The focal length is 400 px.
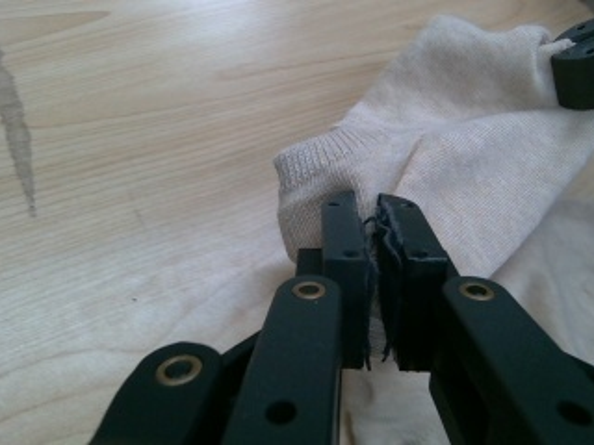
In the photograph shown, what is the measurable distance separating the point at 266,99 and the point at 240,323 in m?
0.108

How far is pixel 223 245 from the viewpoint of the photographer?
6.54 inches

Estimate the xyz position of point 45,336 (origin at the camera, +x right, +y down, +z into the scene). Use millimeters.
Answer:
(-87, 39, 145)

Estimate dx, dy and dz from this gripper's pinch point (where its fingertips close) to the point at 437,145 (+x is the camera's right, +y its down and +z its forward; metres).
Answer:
(0.023, -0.025, 0.005)

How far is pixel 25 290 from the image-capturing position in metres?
0.150

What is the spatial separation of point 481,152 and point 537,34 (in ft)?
0.185

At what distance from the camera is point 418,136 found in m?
0.123

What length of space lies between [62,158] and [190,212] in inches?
2.22

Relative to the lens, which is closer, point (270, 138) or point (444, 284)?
point (444, 284)

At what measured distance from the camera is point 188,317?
154mm

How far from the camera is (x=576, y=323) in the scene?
0.571 ft

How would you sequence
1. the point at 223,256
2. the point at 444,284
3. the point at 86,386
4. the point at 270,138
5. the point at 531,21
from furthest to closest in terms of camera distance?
the point at 531,21, the point at 270,138, the point at 223,256, the point at 86,386, the point at 444,284

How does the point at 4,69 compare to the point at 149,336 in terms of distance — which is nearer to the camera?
the point at 149,336

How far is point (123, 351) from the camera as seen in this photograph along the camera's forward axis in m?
0.147

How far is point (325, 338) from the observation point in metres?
0.062

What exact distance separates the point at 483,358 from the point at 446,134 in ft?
0.274

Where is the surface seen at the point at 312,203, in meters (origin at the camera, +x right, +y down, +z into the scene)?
(0.004, -0.005, 0.100)

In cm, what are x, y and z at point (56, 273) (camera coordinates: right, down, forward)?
(-8.8, 1.9, 15.4)

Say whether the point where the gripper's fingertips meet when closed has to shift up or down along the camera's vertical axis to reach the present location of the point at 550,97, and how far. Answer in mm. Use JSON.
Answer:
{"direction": "up", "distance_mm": 47}

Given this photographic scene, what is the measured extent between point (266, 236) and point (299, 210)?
0.232ft

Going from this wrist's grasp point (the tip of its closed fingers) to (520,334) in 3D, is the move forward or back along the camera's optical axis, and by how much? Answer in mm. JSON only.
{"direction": "back", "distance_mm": 51}

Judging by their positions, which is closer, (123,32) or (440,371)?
(440,371)

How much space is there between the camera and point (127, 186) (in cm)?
17.0

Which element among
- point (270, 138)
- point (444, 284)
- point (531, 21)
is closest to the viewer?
point (444, 284)

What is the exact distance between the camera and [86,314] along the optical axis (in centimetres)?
15.0

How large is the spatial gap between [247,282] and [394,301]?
0.090 metres

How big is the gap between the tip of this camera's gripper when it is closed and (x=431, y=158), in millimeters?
28
